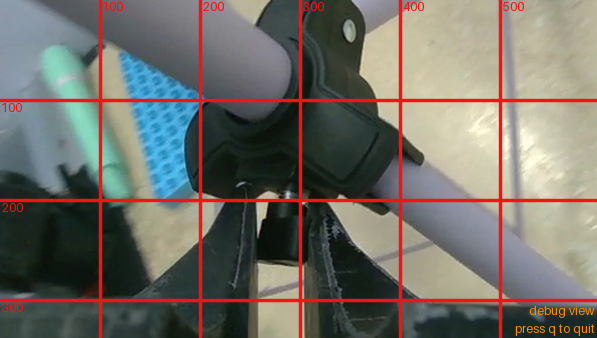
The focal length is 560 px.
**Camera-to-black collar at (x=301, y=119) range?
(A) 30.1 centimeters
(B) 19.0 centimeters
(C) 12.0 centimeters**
(C)

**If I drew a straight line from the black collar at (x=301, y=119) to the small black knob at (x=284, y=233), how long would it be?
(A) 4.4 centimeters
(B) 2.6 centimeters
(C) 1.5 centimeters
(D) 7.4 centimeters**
(B)

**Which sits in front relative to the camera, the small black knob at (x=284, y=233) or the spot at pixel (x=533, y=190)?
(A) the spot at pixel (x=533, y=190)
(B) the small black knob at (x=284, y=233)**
(B)

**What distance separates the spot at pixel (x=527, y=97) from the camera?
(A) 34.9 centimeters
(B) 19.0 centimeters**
(A)

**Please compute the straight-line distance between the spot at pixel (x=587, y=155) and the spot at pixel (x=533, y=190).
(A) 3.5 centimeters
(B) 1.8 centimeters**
(A)

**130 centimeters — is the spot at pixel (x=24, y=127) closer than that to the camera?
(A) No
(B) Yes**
(B)

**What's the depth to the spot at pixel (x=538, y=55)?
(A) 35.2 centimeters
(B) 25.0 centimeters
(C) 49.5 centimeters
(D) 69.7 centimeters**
(A)

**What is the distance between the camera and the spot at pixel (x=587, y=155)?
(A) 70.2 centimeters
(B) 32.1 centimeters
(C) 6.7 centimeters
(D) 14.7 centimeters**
(B)

